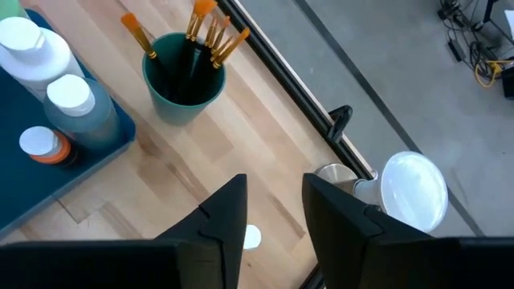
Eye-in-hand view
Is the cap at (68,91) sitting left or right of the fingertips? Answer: Left
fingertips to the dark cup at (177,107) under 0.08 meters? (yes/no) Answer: No
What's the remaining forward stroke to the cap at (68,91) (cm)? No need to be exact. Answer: ~10 centimeters
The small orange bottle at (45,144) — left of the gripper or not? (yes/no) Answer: Yes
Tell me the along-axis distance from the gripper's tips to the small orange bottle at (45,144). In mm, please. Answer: ~123 millimeters
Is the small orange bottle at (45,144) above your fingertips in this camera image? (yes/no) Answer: Yes
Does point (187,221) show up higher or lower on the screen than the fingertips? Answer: Lower
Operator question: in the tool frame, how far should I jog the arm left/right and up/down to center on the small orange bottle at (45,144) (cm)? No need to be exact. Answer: 20 centimeters left, then 3 centimeters down
